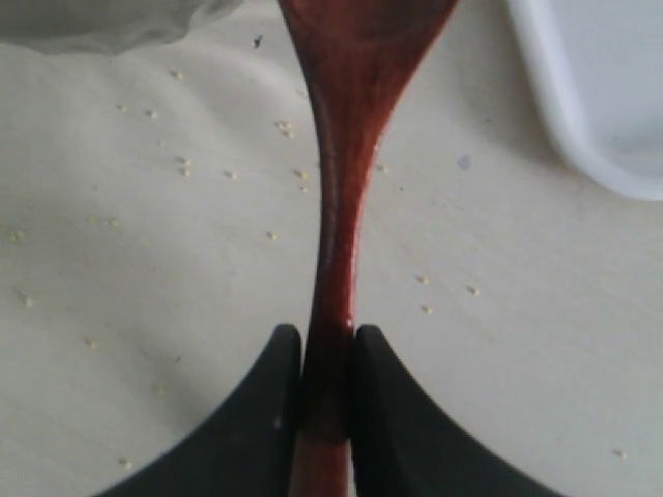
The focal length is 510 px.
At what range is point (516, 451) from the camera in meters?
0.15

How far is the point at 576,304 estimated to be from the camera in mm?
158

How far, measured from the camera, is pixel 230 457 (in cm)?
6.7

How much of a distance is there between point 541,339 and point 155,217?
0.12 meters

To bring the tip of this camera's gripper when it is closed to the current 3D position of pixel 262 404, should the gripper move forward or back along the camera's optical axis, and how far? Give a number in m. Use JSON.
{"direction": "back", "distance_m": 0.038}

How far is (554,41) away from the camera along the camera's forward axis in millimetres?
167

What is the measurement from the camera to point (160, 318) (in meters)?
0.15

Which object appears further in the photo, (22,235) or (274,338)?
(22,235)

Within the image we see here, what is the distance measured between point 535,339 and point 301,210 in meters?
0.08

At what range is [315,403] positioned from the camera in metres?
0.10

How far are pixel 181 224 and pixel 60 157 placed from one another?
0.04 m

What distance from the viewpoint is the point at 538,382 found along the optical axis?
15.4 cm

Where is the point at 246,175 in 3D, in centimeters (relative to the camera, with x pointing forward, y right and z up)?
(15.9, -2.6, 1.6)

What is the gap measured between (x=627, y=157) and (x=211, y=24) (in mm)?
138

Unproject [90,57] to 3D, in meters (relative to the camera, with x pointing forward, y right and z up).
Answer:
(0.163, -0.075, 0.053)

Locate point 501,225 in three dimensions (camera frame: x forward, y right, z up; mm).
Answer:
(160, 54, 0)

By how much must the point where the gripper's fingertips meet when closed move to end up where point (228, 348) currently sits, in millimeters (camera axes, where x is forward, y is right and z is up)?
(31, -29, -4)

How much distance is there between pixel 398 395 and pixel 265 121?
103 mm

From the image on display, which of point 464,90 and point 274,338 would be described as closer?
point 274,338

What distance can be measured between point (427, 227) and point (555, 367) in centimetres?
5.6

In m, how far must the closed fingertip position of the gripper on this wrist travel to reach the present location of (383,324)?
0.04

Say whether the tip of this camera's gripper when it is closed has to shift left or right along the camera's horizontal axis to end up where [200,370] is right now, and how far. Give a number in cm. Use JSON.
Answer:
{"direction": "left", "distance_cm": 3.7}

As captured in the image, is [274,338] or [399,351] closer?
[274,338]

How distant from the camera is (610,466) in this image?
0.496ft

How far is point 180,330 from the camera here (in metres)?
0.15
